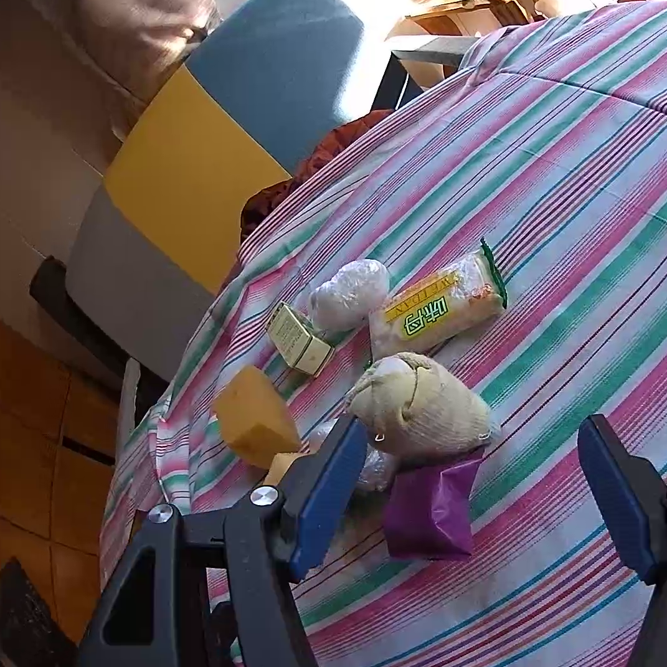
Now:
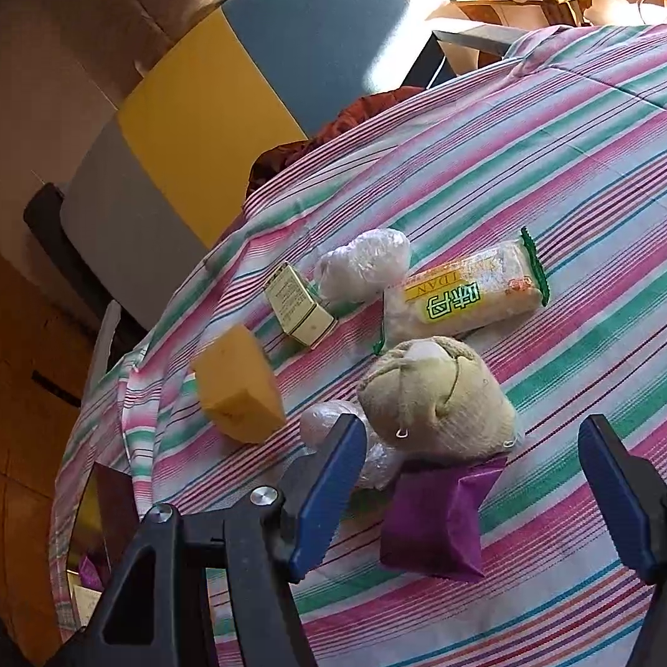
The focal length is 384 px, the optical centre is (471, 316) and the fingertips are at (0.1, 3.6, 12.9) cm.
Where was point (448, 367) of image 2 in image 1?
[408, 378]
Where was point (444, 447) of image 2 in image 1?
[419, 445]
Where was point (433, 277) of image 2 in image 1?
[408, 297]
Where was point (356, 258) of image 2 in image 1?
[339, 290]
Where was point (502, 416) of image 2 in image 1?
[472, 413]
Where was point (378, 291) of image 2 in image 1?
[363, 317]
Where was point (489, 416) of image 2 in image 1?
[455, 414]
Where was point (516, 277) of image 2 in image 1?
[477, 286]
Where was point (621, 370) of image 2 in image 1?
[581, 356]
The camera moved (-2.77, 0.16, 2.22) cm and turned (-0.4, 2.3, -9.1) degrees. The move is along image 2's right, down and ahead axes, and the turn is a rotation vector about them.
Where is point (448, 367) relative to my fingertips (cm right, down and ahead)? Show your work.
In image 1: (408, 378)
Lens distortion: small
Without the rotation = (408, 378) rotated by (0.4, -2.3, 9.1) degrees = (383, 364)
Disparity in x = 383 - 448 = -65 px
Pixels from centre = 383 - 471 = -88 px
Depth = (focal length * move right - pixels from centre * move ahead) / disparity = (384 * (-2.77) - (-88) * 2.22) / (-65) = (-1063.68 - (-195.36)) / (-65) = -868.32 / (-65) = 13.4 cm
Right of the camera = (x - centre x) * depth / focal length = (448 - 471) * 13.4 / 384 = -0.8 cm
Down from the camera = (y - centre y) * depth / focal length = (367 - 316) * 13.4 / 384 = 1.8 cm
Offset = (right, down, depth) - fingertips = (-0.8, 1.8, 13.4) - (0.1, 3.6, 12.9) = (-0.9, -1.8, 0.5) cm
Between the fingers? maybe
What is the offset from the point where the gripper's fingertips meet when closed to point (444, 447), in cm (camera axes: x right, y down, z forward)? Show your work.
In image 1: (419, 445)
Lens distortion: small
Without the rotation = (419, 445) rotated by (0.4, -2.3, 9.1) degrees = (384, 432)
Disparity in x = 384 - 444 = -60 px
Pixels from centre = 384 - 471 = -87 px
Depth = (focal length * move right - pixels from centre * move ahead) / disparity = (384 * (-2.77) - (-87) * 2.22) / (-60) = (-1063.68 - (-193.14)) / (-60) = -870.54 / (-60) = 14.5 cm
Right of the camera: about -1.1 cm
Down from the camera: about 5.1 cm
Offset = (right, down, depth) - fingertips = (-1.1, 5.1, 14.5) - (0.1, 3.6, 12.9) = (-1.2, 1.5, 1.6) cm
Between the fingers? no
